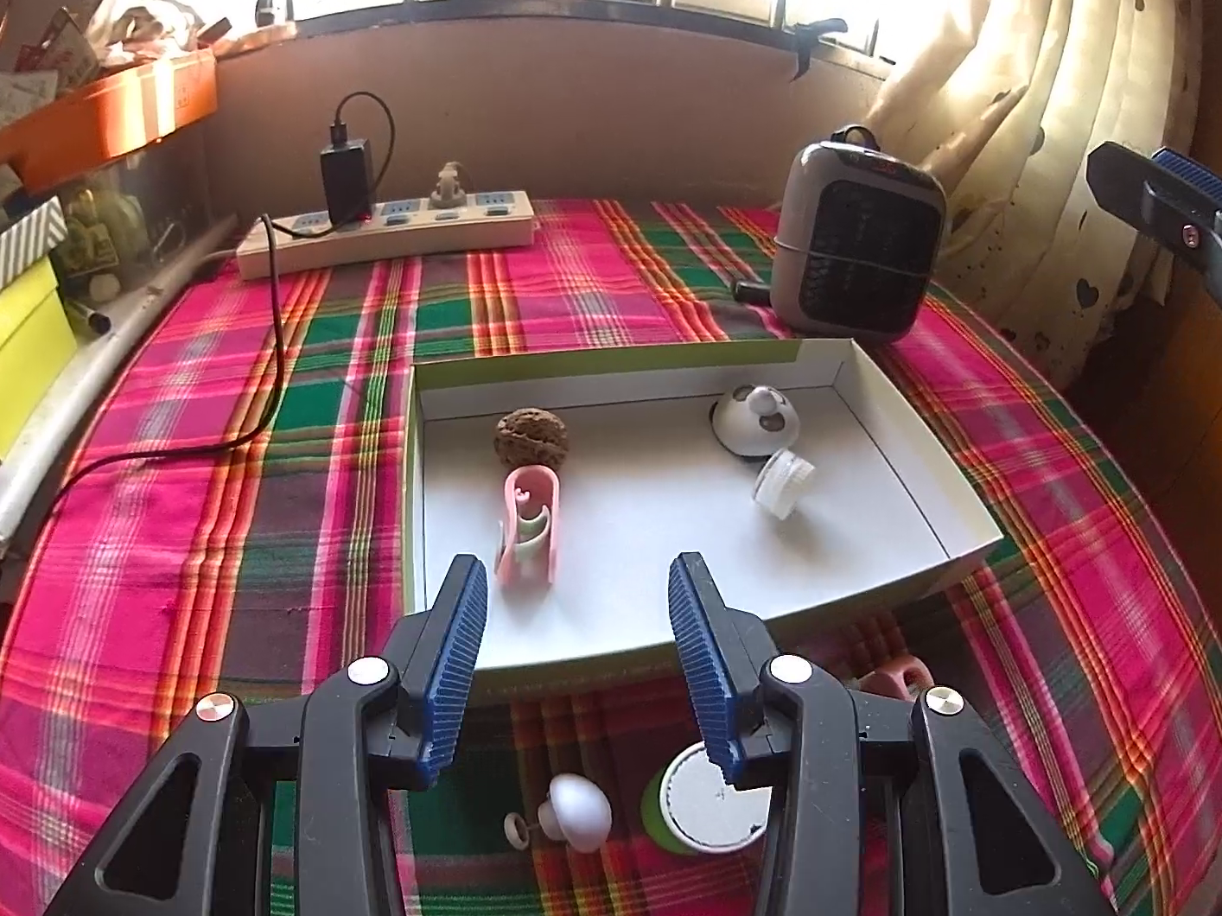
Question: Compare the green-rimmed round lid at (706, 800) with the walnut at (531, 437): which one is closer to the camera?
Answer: Should be the green-rimmed round lid.

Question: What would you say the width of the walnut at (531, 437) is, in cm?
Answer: About 3 cm, judging by the image.

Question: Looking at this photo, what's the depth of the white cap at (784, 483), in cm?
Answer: I'd say 20 cm.

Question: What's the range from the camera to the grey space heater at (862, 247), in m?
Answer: The depth is 0.29 m.

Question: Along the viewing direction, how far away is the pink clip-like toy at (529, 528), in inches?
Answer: Its depth is about 8 in.

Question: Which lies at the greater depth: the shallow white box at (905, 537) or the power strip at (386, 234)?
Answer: The power strip is more distant.

